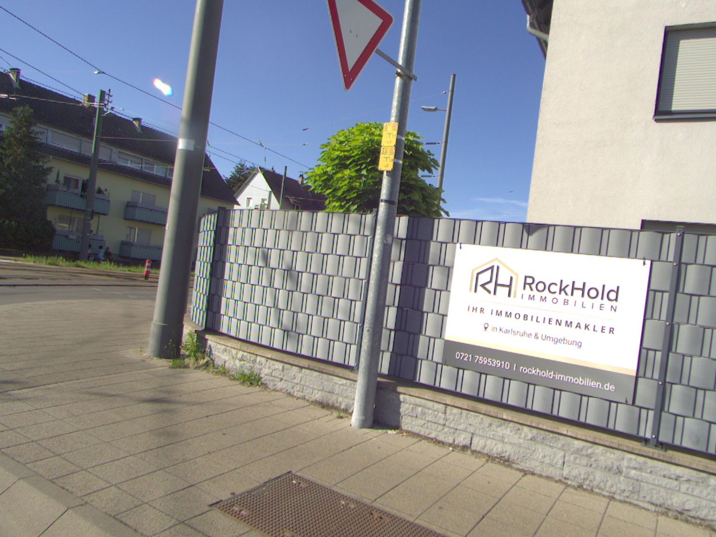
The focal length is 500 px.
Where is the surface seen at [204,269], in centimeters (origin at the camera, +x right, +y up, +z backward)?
(-200, -2, -682)

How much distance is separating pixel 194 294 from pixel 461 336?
187 inches

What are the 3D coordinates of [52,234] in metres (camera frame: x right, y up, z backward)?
(-17.99, 1.90, -31.47)

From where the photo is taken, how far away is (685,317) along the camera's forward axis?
128 inches

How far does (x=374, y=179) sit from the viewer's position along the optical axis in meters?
6.70

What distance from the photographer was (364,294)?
473 cm

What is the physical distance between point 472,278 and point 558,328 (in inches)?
31.3

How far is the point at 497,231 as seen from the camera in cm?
407

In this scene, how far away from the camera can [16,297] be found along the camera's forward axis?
38.7ft

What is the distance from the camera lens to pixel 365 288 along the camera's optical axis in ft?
15.5

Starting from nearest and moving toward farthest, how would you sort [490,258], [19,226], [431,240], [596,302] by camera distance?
[596,302] < [490,258] < [431,240] < [19,226]

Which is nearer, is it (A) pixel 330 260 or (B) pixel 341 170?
(A) pixel 330 260

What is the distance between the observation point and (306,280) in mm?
5114

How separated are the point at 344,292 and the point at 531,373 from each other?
6.27 feet

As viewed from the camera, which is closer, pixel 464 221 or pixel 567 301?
pixel 567 301

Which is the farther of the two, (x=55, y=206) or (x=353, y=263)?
(x=55, y=206)

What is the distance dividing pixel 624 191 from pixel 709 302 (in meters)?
5.06

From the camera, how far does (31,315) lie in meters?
8.57

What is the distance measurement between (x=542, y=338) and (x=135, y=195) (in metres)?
42.6

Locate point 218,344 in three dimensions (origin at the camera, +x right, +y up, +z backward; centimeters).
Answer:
(-156, -83, -581)

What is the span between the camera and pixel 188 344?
677 centimetres

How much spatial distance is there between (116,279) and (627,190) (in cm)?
1901

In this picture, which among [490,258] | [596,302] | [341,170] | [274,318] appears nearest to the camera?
[596,302]
